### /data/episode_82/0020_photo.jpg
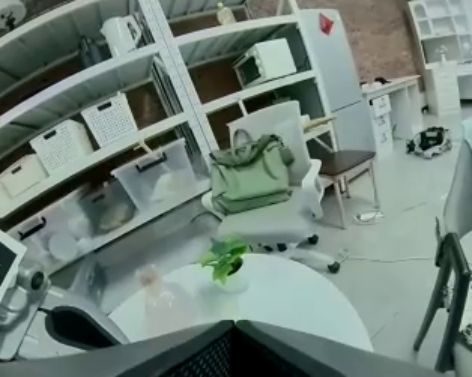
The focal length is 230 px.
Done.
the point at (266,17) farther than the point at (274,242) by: 1.04 m
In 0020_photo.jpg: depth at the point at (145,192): 1.22 m
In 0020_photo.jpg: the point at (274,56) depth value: 1.43 m
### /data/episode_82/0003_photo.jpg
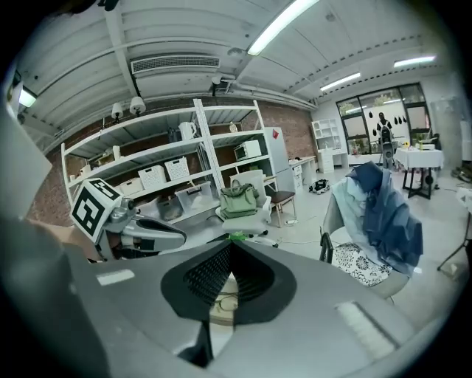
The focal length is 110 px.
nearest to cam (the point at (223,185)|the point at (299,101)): The point at (223,185)
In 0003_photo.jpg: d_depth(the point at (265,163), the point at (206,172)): 0.56 m
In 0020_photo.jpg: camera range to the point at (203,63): 1.81 m
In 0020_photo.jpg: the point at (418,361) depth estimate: 0.55 m
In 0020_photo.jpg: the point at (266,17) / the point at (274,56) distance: 1.02 m
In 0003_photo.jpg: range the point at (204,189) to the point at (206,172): 0.20 m
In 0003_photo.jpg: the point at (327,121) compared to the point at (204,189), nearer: The point at (204,189)
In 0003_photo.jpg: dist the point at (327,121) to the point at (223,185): 4.23 m
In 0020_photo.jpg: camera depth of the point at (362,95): 1.87 m
